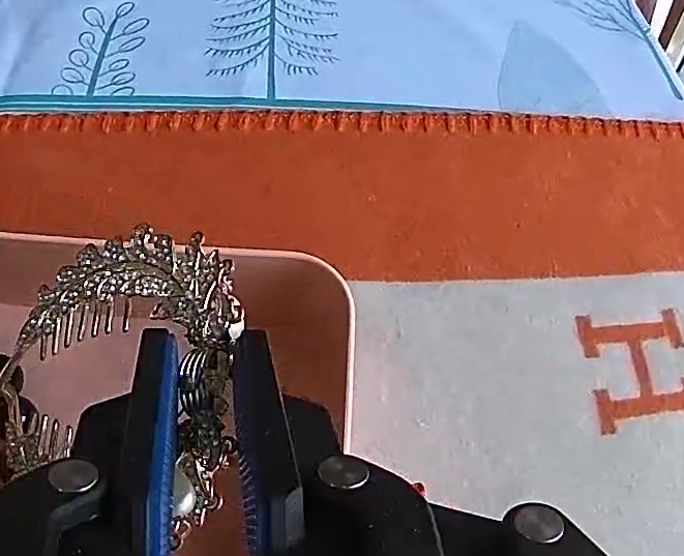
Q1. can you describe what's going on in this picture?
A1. a black gripper with blue on its jaw is reaching down over a pink tray with sparkly, ornate hair accessories in it. the tray sits on an orange and pale grey blanket with an orange letter on it. behind that is a pale blue cloth printed with trees and leaves.

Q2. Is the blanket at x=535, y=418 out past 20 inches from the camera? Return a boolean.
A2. False

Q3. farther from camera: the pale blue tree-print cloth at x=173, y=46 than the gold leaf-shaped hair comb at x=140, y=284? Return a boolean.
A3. True

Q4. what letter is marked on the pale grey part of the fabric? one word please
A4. h

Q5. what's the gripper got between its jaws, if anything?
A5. a sparkly, ornate metal hair piece is between its jaws.

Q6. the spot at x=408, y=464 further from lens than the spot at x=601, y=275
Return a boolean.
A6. False

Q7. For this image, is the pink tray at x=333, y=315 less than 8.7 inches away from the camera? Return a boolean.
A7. True

